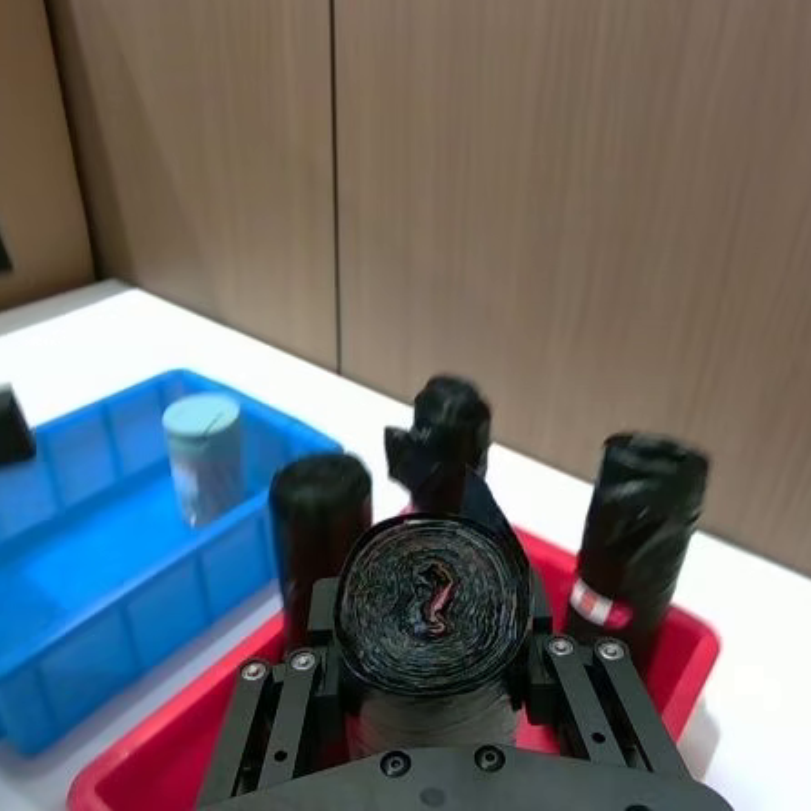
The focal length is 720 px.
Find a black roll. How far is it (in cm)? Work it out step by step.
Location: (651, 482)
Endpoints: (583, 536), (680, 561)
Size in pixels = sqrt((680 - 583)**2 + (561 - 536)**2) = 100 px
Actual size ~ 4.2 cm
Depth = focal length * actual size / size in pixels = 720 * 4.2 / 100 = 30.2 cm
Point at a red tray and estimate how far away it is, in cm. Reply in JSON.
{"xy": [153, 770], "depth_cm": 28.7}
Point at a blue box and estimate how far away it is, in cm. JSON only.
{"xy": [53, 575], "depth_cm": 44.8}
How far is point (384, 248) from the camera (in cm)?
58.7
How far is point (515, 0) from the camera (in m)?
0.447
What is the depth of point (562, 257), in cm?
49.3
